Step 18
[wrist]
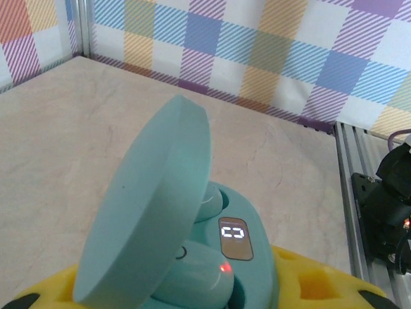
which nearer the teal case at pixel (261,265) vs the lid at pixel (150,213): The lid
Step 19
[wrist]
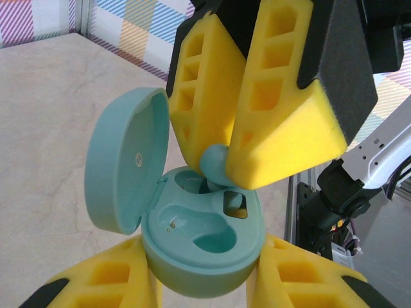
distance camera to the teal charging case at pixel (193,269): 2.5 in
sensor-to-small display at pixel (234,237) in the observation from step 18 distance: 3.0 in
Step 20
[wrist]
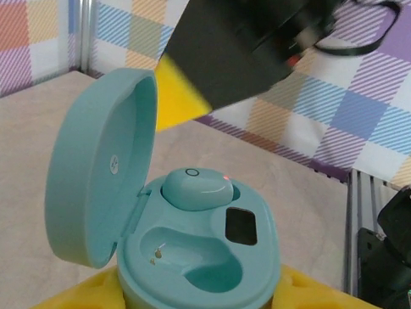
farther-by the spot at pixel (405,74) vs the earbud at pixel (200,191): 22.2 in
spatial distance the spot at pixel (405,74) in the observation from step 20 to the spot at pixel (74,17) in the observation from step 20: 29.6 in
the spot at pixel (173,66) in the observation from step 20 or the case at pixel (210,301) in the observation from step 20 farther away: The spot at pixel (173,66) in the observation from step 20
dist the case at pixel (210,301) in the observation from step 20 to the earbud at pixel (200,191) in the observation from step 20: 1.3 in
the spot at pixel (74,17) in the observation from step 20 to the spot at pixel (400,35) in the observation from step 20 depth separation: 7.2 in
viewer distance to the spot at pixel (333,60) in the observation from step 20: 27.2 in
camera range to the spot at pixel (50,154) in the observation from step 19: 15.8 in
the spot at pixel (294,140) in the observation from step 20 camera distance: 31.3 in
